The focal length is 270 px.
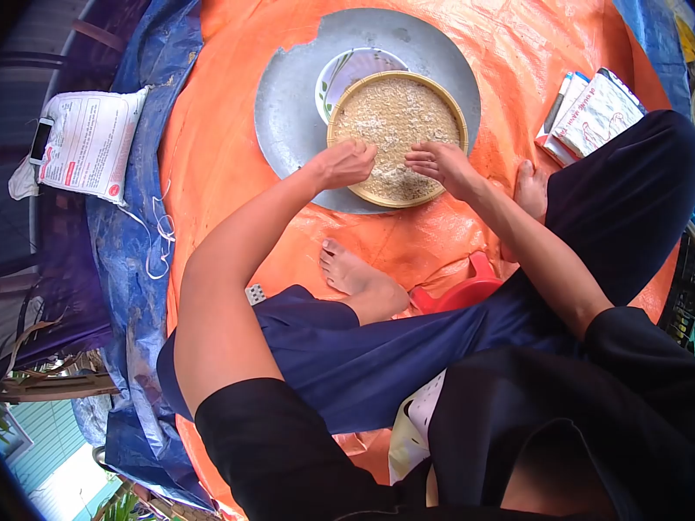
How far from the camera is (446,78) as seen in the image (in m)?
0.459

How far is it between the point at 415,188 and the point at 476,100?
9.61 inches

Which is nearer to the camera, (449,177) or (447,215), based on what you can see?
(449,177)

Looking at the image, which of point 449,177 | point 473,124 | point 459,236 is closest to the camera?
point 449,177

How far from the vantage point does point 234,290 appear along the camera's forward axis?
0.219 metres

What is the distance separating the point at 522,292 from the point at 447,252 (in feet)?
0.795

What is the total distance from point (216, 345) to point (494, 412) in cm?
23.1

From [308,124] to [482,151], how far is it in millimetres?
395

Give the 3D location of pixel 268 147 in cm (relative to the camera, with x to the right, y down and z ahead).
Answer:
(-17.8, -24.9, 54.0)

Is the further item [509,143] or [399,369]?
[509,143]

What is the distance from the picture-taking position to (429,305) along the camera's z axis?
1.684 ft

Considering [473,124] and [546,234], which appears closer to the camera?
[546,234]

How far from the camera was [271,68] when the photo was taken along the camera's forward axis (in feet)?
1.563

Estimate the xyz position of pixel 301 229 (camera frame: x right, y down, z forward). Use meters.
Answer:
(-0.109, -0.073, 0.624)

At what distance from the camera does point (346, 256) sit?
1.903 ft

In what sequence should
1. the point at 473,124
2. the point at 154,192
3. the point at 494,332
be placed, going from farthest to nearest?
1. the point at 154,192
2. the point at 473,124
3. the point at 494,332

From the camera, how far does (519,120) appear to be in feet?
1.480

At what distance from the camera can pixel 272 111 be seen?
1.727ft

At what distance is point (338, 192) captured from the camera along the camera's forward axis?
558 mm

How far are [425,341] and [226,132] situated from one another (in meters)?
0.656

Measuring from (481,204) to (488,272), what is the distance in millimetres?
212

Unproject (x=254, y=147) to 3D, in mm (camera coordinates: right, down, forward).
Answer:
(-235, -277, 593)

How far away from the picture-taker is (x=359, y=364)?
263mm
